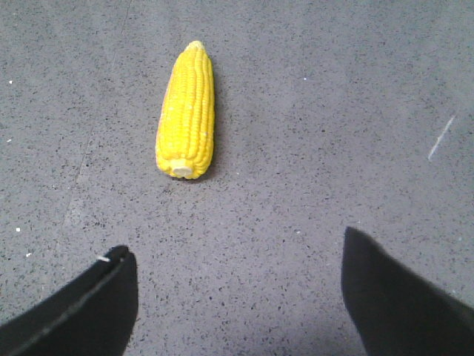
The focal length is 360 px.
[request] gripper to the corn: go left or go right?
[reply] left
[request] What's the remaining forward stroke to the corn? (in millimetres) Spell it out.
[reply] two hundred six millimetres
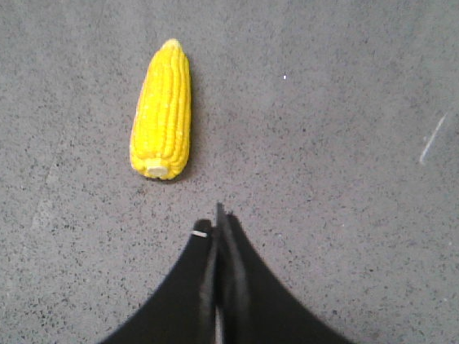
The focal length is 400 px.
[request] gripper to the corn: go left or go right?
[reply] left
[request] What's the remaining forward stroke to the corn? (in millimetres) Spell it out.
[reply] two hundred sixteen millimetres
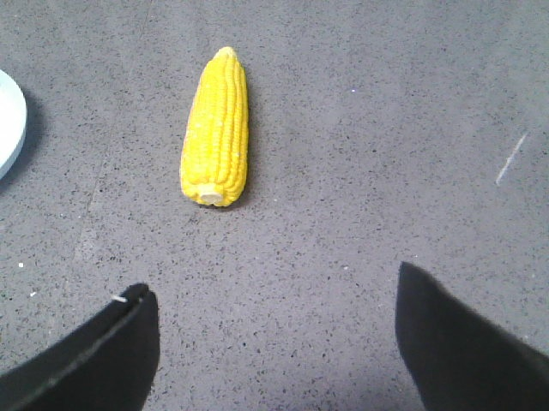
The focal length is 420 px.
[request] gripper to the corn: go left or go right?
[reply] left
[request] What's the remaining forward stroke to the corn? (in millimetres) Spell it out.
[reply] two hundred eight millimetres
